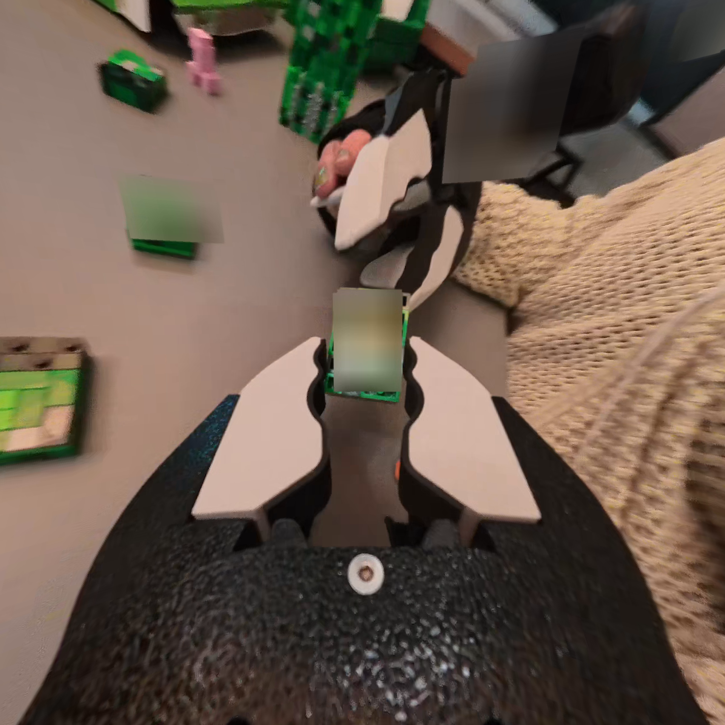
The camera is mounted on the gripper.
Q1. Distance to the spot at x=633, y=486 exceeds distance to the spot at x=361, y=665 by how much in cm? Number only.
A1. 14.3

Q2. How far off is the table at x=242, y=298 from whoever took this picture in cm? Number only.
A2. 20.2

Q3. What's the camera's distance to the spot at x=121, y=395 in cm? Number only.
A3. 14.5

Q4. the depth at the spot at x=61, y=331 in cm? Number only.
A4. 14.7

Q5. Give me the depth of the spot at x=495, y=653. (in cm) Number only.
A5. 4.2

Q6. Is the spot at x=301, y=330 nearer to the camera than the spot at x=70, y=456, or the other way round?
A6. spot at x=70, y=456

Q7. Now find how far the table at x=242, y=298 is from the spot at x=121, y=395. (in cm) Number only.
A7. 8.9

